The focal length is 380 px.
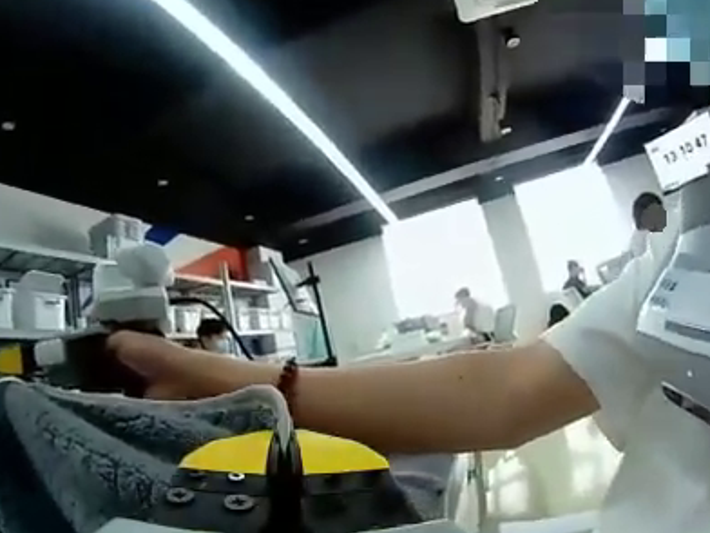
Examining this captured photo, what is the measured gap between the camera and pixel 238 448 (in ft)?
0.310

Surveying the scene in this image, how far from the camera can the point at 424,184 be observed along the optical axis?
5183 mm

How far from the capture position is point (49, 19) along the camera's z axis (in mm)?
1275

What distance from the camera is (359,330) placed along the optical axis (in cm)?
615.6

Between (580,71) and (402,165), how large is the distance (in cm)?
254.9

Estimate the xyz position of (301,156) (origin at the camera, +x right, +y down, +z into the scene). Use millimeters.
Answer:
(-527, -1127, 3803)

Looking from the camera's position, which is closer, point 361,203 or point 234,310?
point 234,310

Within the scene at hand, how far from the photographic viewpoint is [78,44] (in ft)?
5.087

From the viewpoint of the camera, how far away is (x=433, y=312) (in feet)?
19.480

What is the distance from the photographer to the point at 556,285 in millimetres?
5480

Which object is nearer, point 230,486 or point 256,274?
point 230,486

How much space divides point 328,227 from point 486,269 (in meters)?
2.598

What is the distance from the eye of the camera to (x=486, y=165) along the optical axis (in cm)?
502.6

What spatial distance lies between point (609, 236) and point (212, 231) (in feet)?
19.946

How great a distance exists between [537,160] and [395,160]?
2500 millimetres

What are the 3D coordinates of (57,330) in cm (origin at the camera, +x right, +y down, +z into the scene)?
(-182.3, 41.9, 182.6)

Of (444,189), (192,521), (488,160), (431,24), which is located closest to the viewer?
(192,521)

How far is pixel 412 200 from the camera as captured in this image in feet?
19.122

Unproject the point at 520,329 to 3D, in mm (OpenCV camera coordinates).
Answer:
(2629, 955, 5558)

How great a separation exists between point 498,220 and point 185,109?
5024mm

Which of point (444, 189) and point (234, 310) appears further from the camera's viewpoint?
point (444, 189)

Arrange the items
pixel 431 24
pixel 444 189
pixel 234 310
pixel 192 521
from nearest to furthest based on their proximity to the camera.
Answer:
pixel 192 521 → pixel 431 24 → pixel 234 310 → pixel 444 189

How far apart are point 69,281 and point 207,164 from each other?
5.463 feet
